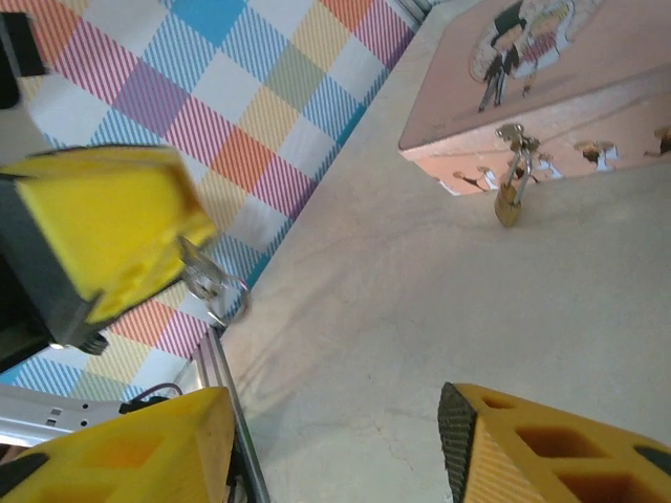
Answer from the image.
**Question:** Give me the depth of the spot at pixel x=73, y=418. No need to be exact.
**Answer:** 17 inches.

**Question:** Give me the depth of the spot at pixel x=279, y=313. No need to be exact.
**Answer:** 24 inches.

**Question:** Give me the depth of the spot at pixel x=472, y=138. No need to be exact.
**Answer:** 13 inches.

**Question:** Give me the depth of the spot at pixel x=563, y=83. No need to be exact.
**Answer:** 11 inches.

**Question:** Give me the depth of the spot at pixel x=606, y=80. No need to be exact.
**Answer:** 10 inches.

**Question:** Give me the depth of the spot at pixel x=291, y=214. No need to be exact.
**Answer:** 32 inches.

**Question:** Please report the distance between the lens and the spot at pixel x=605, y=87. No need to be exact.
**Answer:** 10 inches.

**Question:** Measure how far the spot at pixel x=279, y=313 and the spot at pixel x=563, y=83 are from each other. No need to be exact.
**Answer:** 18 inches.

